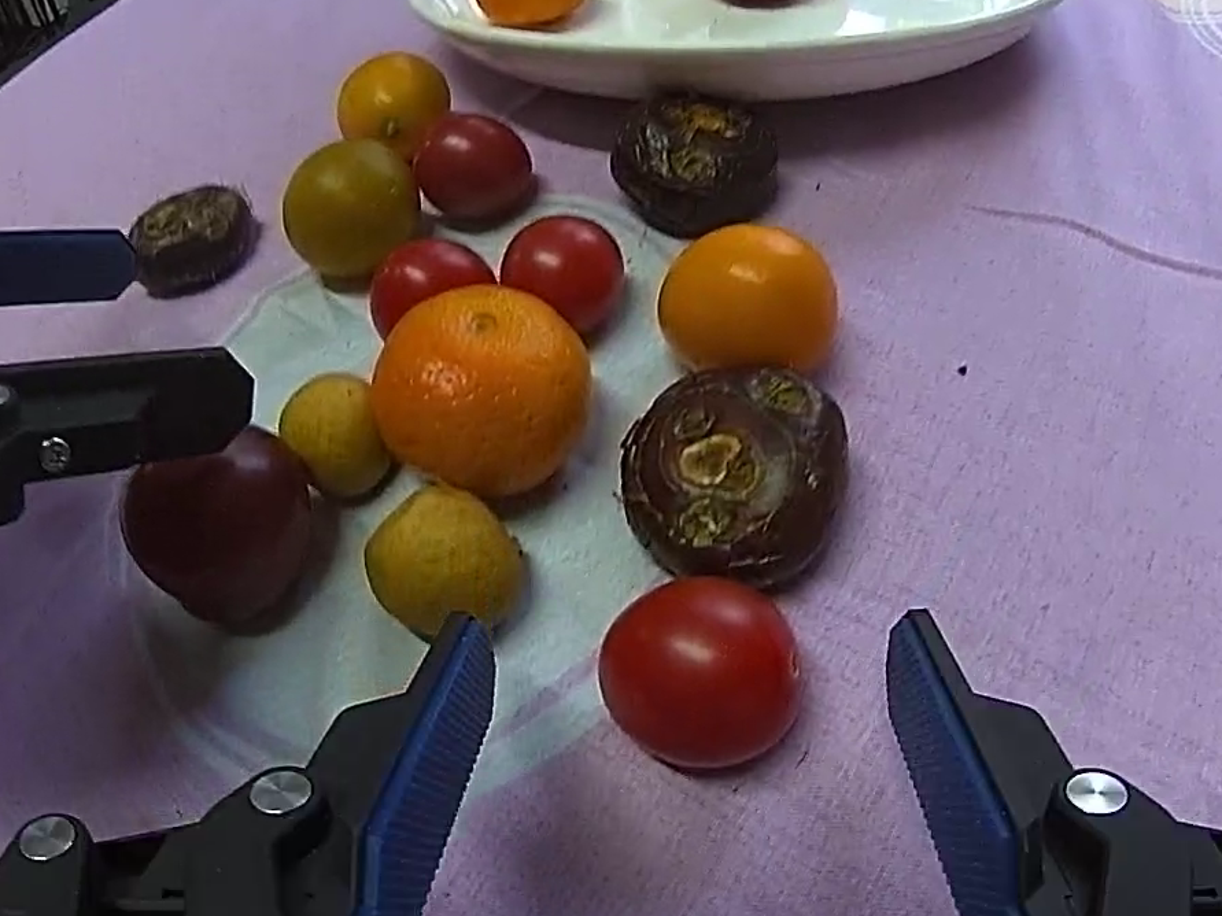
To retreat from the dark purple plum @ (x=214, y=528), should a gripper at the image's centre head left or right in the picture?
right
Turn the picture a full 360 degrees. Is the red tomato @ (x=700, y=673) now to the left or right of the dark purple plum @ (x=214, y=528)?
right
